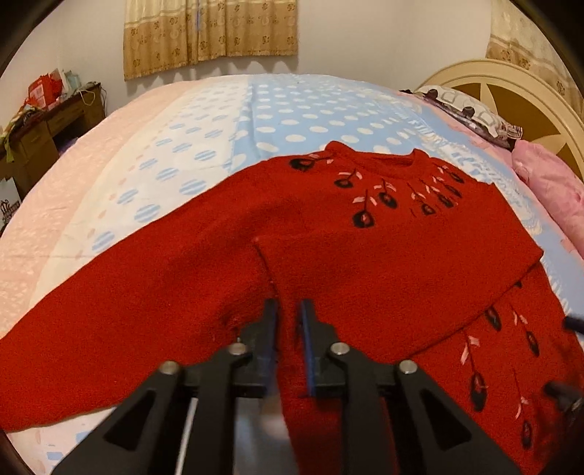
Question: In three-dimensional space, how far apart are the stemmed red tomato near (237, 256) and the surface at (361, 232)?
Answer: Not in view

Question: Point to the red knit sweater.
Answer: (329, 256)

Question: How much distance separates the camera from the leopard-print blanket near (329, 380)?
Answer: Not in frame

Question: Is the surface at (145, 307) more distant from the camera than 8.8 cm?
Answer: Yes

